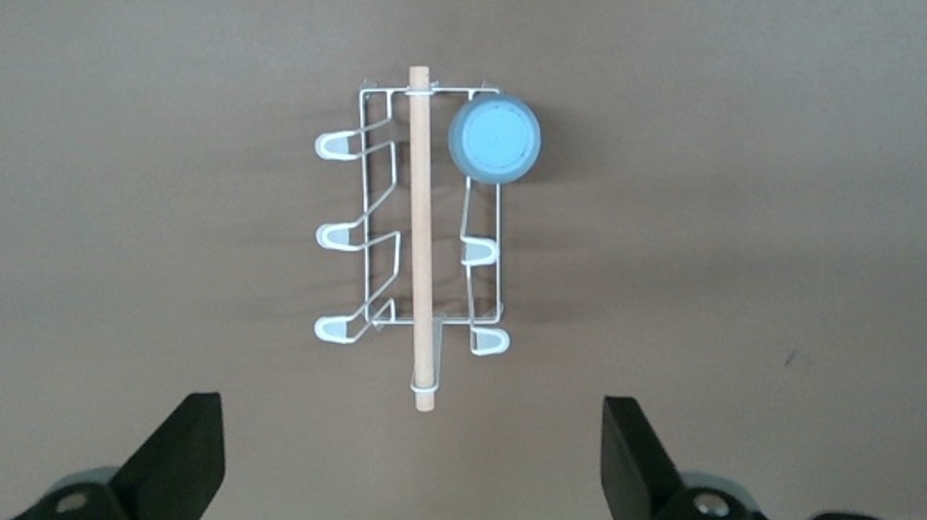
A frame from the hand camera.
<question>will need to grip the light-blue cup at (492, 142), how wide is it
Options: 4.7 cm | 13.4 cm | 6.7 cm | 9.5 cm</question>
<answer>6.7 cm</answer>
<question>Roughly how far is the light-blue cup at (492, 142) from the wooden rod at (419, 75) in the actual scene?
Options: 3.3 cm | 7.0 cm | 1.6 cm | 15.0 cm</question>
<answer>7.0 cm</answer>
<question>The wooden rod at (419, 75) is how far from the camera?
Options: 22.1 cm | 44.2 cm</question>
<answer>44.2 cm</answer>
